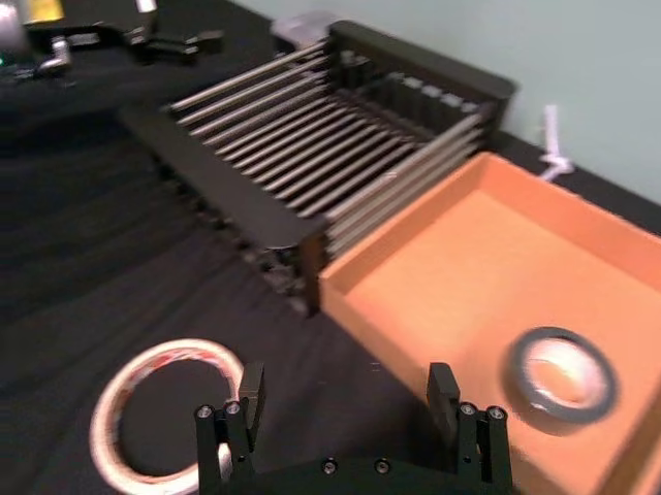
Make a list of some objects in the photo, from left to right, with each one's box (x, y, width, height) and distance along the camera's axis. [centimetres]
- white masking tape roll: [90, 339, 154, 156]; 24.4 cm
- black metal dish rack: [121, 22, 394, 292]; 40.2 cm
- clear plastic container: [272, 10, 69, 40]; 51.8 cm
- orange box: [321, 154, 340, 341]; 33.1 cm
- gray tape roll: [504, 327, 114, 108]; 22.3 cm
- white plastic hook: [540, 105, 34, 77]; 39.0 cm

